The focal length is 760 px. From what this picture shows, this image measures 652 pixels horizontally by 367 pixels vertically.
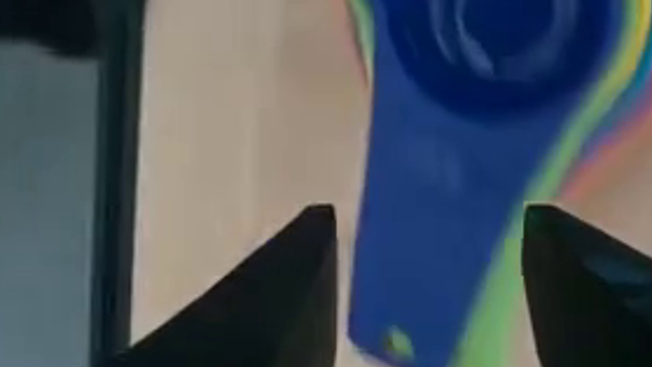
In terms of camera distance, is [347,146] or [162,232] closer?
[347,146]

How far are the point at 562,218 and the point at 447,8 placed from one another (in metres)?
0.09

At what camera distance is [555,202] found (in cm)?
17.0

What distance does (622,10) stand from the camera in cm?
14.9

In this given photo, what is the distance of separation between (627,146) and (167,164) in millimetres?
167

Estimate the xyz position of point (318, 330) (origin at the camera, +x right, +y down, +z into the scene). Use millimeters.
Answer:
(-1, 16, 86)

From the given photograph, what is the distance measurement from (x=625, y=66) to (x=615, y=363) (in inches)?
3.65

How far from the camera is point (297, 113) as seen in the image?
0.872 feet

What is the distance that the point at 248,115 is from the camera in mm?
274

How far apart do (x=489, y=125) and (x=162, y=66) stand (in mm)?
157

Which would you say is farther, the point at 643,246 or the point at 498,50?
the point at 643,246

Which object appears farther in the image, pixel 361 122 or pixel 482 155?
pixel 361 122

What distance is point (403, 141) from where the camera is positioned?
175mm

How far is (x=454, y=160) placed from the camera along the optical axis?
171mm

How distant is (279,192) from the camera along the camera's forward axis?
27.7 centimetres

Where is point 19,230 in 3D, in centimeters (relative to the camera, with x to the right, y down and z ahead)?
(-56.0, 8.2, 144.3)

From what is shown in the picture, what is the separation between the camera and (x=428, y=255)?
0.18 metres
